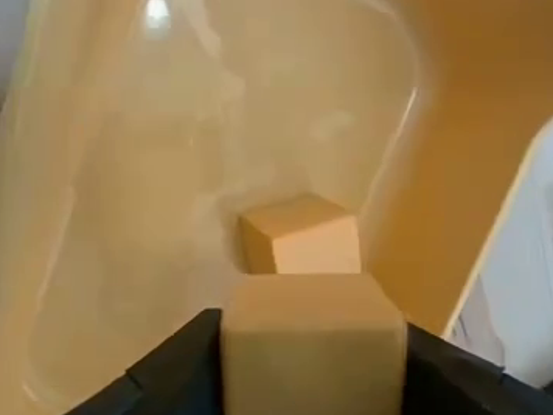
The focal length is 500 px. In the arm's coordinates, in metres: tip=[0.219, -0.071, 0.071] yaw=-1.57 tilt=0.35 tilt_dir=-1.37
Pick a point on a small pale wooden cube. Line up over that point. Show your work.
Small pale wooden cube: pixel (308, 380)
Spot straight below the gripper: (302, 330)
Error right in the image ≈ -0.010 m
Error up in the image ≈ 0.004 m
Image right, in the arm's axes = (cos(yaw), sin(yaw)) = (cos(-1.57), sin(-1.57)) = (0.001, -1.000)
Image up, in the arm's axes = (-sin(yaw), cos(yaw)) = (1.000, 0.001)
Move = error right × image right + error up × image up = -0.010 × (0.001, -1.000) + 0.004 × (1.000, 0.001) = (0.004, 0.010) m
Goal = tip + move = (0.219, -0.071) + (0.004, 0.010) = (0.223, -0.061) m
Distance to move = √(0.004² + 0.010²) = 0.011 m
Lined up before moving (within 0.02 m)? 0.011 < 0.02, so yes
